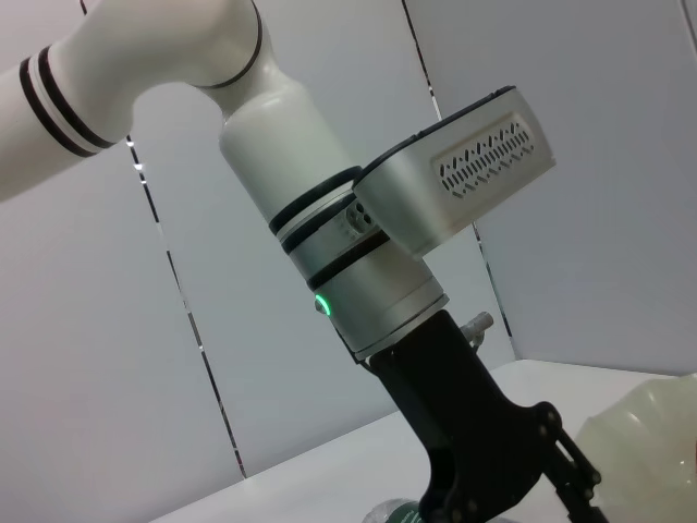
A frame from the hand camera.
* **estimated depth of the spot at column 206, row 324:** 825 millimetres
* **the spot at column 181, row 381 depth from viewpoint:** 814 millimetres
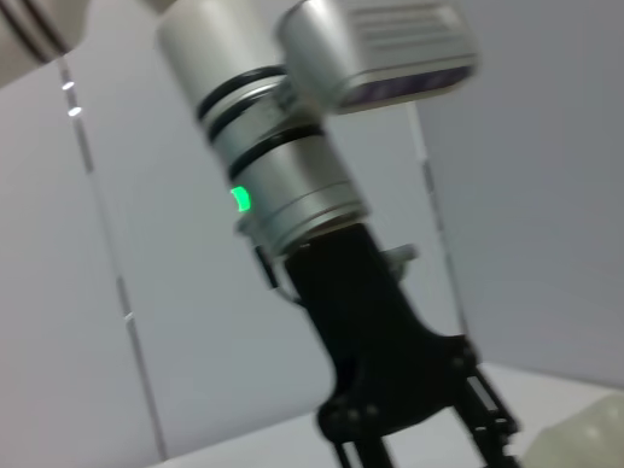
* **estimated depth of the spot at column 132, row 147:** 835 millimetres
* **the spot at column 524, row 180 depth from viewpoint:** 781 millimetres
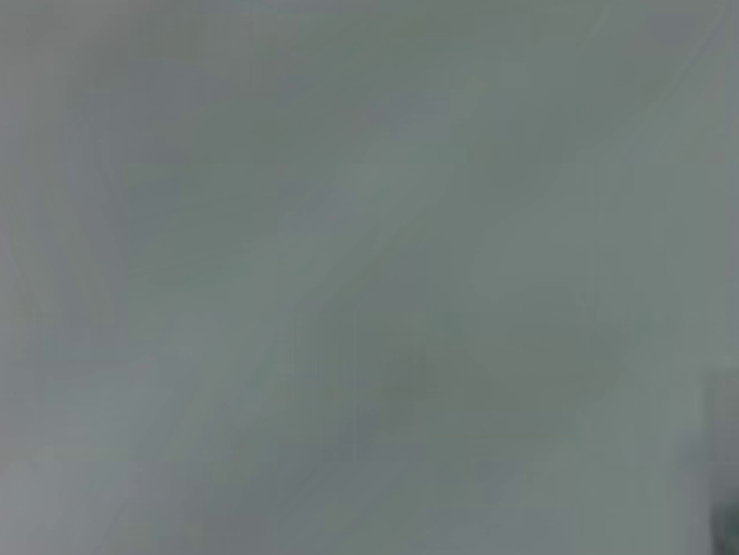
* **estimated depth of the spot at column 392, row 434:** 235 millimetres
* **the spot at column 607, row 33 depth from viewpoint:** 239 millimetres
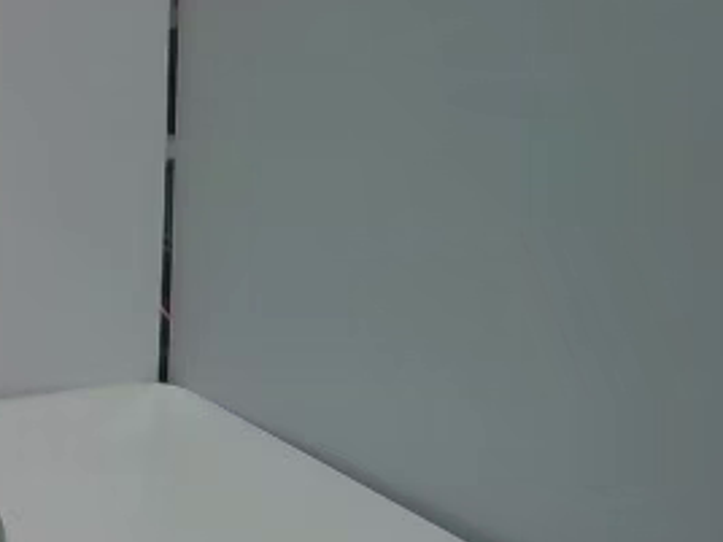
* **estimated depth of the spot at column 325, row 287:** 744 millimetres
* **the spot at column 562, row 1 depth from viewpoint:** 595 millimetres
